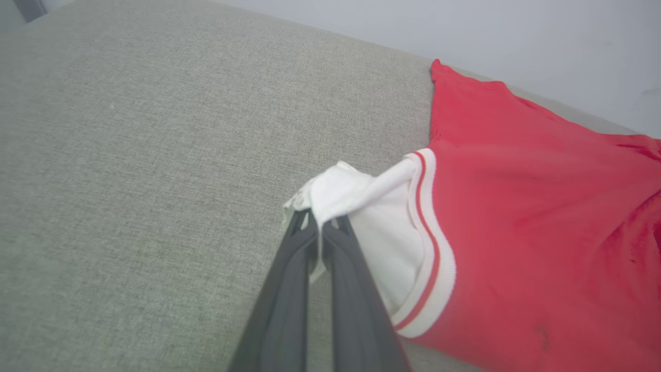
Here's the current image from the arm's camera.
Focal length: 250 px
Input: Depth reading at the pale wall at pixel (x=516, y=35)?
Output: Close to 19.6 in.
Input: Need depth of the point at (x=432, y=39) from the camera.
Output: About 20.8 in.
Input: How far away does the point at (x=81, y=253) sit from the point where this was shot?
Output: Approximately 5.4 in.
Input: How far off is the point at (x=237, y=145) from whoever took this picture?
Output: Roughly 7.7 in from the viewpoint.
